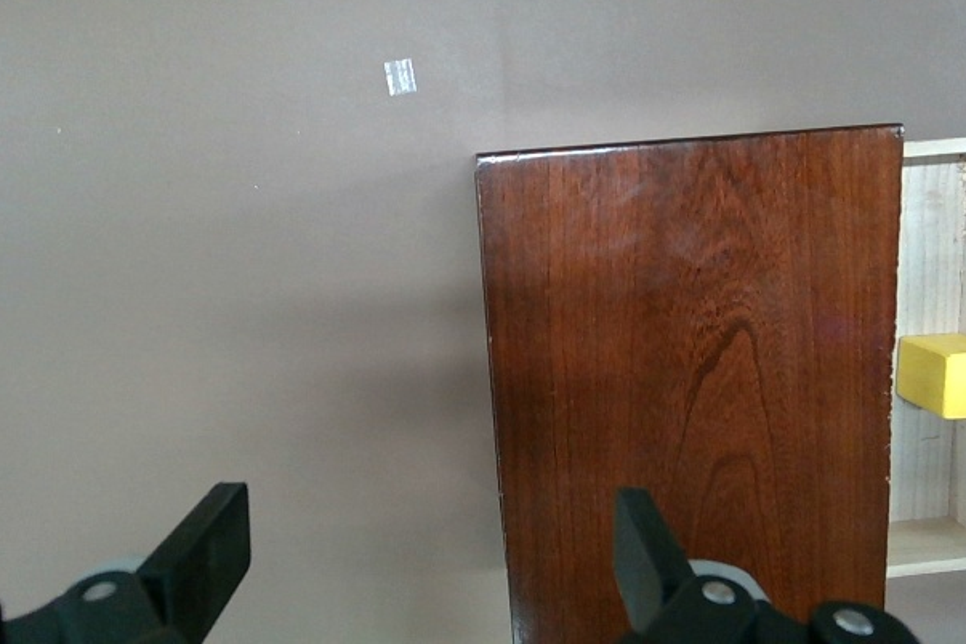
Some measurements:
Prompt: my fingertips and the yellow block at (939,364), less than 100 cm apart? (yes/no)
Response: yes

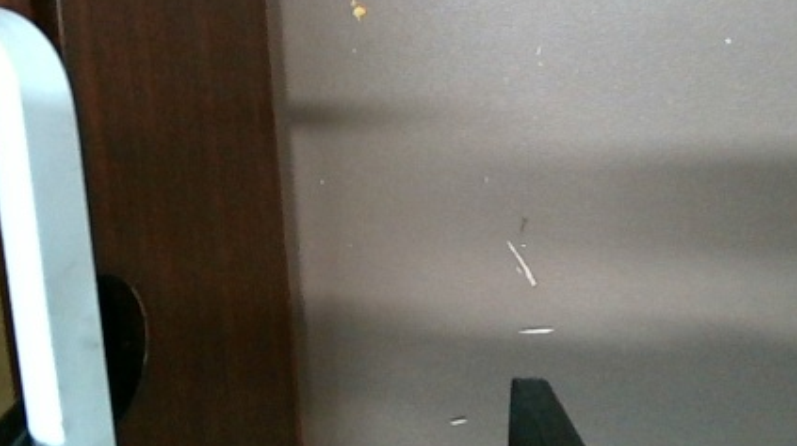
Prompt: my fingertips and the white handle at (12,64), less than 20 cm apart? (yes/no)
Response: yes

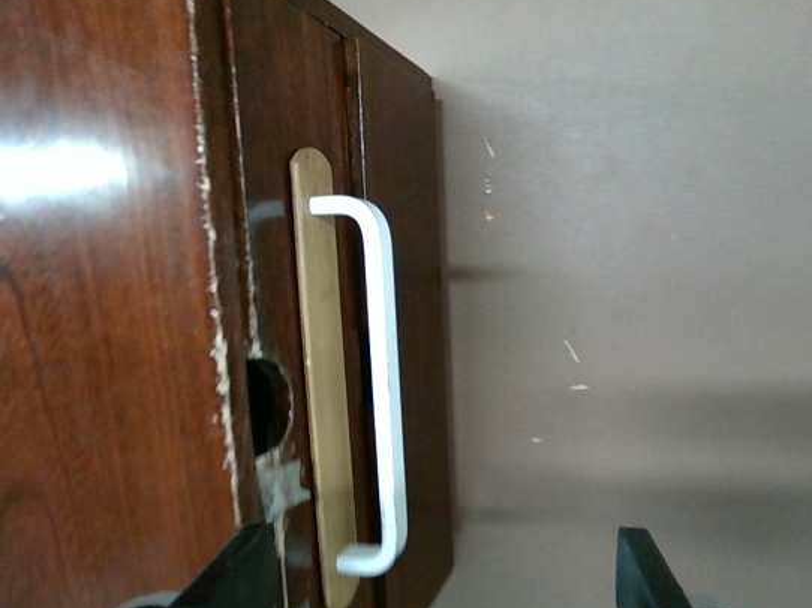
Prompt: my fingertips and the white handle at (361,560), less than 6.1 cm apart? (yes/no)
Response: no

